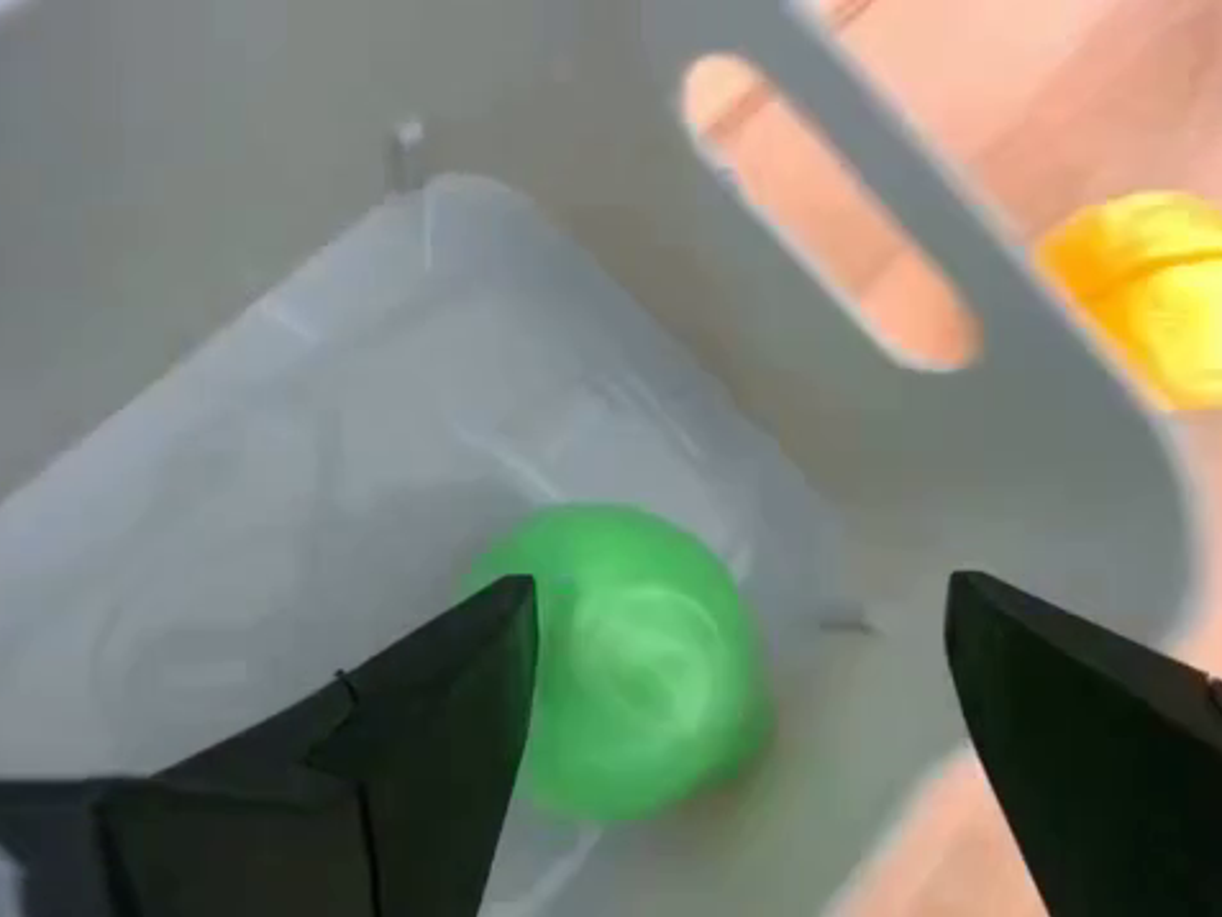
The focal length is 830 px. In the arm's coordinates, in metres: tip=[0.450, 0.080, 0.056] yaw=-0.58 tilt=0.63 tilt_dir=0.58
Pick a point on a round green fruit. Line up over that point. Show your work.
Round green fruit: pixel (616, 659)
Spot straight below the gripper: (690, 610)
Gap right in the image ~ -0.012 m
Gap up in the image ~ -0.008 m
Image right, in the arm's axes = (cos(yaw), sin(yaw)) = (cos(-0.58), sin(-0.58)) = (0.836, -0.548)
Image up, in the arm's axes = (-sin(yaw), cos(yaw)) = (0.548, 0.836)
Move = gap right * image right + gap up * image up = -0.012 * (0.836, -0.548) + (-0.008) * (0.548, 0.836) = (-0.014, 0.000) m
Goal = tip + move = (0.450, 0.080) + (-0.014, 0.000) = (0.436, 0.080) m
Distance to move = sqrt((-0.014)**2 + 0.000**2) = 0.014 m
Lined up before the move (within 0.02 m)? 0.014 < 0.02, so yes
